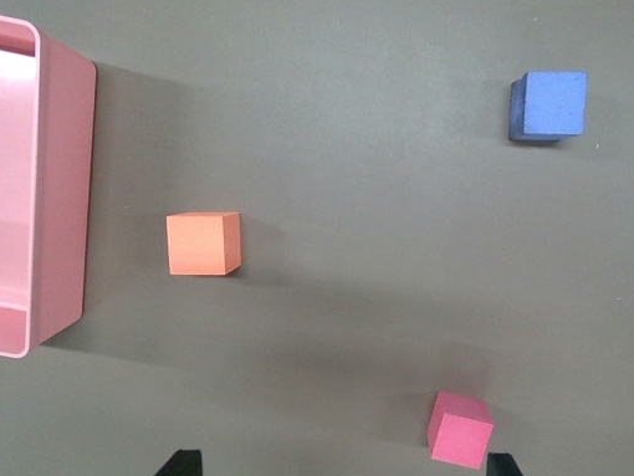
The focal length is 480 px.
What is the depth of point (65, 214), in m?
0.506
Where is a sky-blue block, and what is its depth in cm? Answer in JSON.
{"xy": [548, 98], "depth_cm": 46.5}
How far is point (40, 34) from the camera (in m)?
0.421
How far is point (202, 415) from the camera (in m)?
0.607
